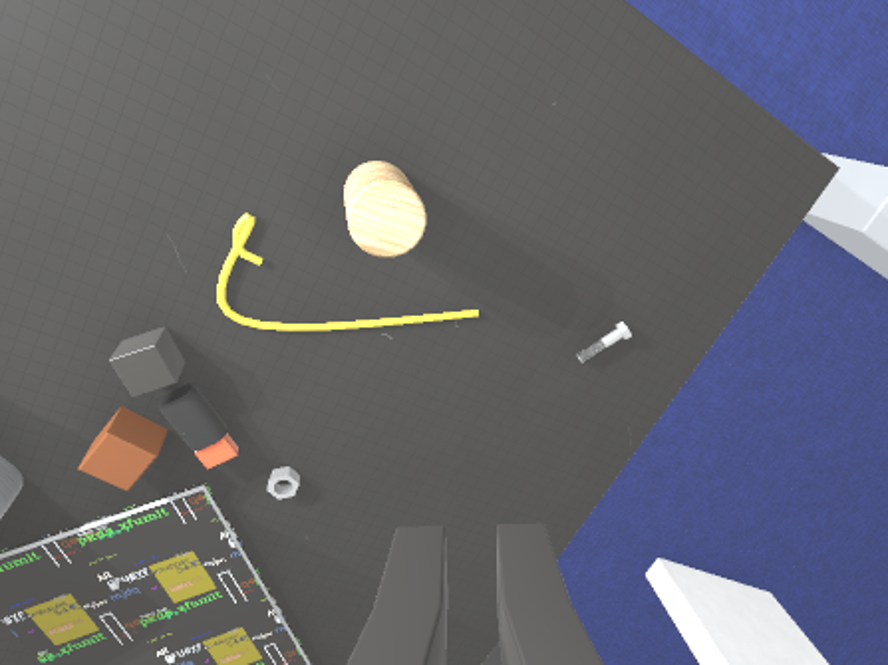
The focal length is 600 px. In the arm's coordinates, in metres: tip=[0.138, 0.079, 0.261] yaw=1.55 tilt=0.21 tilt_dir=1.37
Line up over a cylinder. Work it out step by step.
Cylinder: at (382, 209)
Where the gripper would land: (377, 239)
Offset right in the image ~ 0.004 m
Offset up in the image ~ 0.016 m
Image right, in the arm's axes = (cos(yaw), sin(yaw)) = (cos(1.55), sin(1.55)) = (0.021, 1.000)
Image up, in the arm's axes = (-sin(yaw), cos(yaw)) = (-1.000, 0.021)
Move = offset right * image right + offset up * image up = 0.004 * (0.021, 1.000) + 0.016 * (-1.000, 0.021) = (-0.016, 0.004) m
Goal = tip + move = (0.138, 0.079) + (-0.016, 0.004) = (0.122, 0.083) m
Length of the move = sqrt((-0.016)**2 + 0.004**2) = 0.016 m
Lined up already (within 0.02 m)? 0.016 < 0.02, so yes
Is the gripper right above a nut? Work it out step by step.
Nut: at (283, 489)
Where the gripper would land: (377, 239)
Offset right in the image ~ -0.078 m
Offset up in the image ~ -0.197 m
Image right, in the arm's axes = (cos(yaw), sin(yaw)) = (cos(1.55), sin(1.55)) = (0.021, 1.000)
Image up, in the arm's axes = (-sin(yaw), cos(yaw)) = (-1.000, 0.021)
Move = offset right * image right + offset up * image up = -0.078 * (0.021, 1.000) + (-0.197) * (-1.000, 0.021) = (0.195, -0.082) m
Goal = tip + move = (0.138, 0.079) + (0.195, -0.082) = (0.333, -0.003) m
Length of the move = sqrt(0.195**2 + (-0.082)**2) = 0.212 m
Lined up (within 0.02 m)? 0.212 >= 0.02, so no
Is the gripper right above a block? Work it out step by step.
Block: at (148, 362)
Where the gripper would land: (377, 239)
Offset right in the image ~ -0.136 m
Offset up in the image ~ -0.073 m
Image right, in the arm's axes = (cos(yaw), sin(yaw)) = (cos(1.55), sin(1.55)) = (0.021, 1.000)
Image up, in the arm's axes = (-sin(yaw), cos(yaw)) = (-1.000, 0.021)
Move = offset right * image right + offset up * image up = -0.136 * (0.021, 1.000) + (-0.073) * (-1.000, 0.021) = (0.070, -0.138) m
Goal = tip + move = (0.138, 0.079) + (0.070, -0.138) = (0.208, -0.059) m
Length of the move = sqrt(0.070**2 + (-0.138)**2) = 0.155 m
Lined up (within 0.02 m)? 0.155 >= 0.02, so no
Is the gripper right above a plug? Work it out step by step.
Plug: at (199, 425)
Where the gripper would land: (377, 239)
Offset right in the image ~ -0.119 m
Offset up in the image ~ -0.126 m
Image right, in the arm's axes = (cos(yaw), sin(yaw)) = (cos(1.55), sin(1.55)) = (0.021, 1.000)
Image up, in the arm's axes = (-sin(yaw), cos(yaw)) = (-1.000, 0.021)
Move = offset right * image right + offset up * image up = -0.119 * (0.021, 1.000) + (-0.126) * (-1.000, 0.021) = (0.124, -0.122) m
Goal = tip + move = (0.138, 0.079) + (0.124, -0.122) = (0.262, -0.043) m
Length of the move = sqrt(0.124**2 + (-0.122)**2) = 0.174 m
Lined up (within 0.02 m)? 0.174 >= 0.02, so no
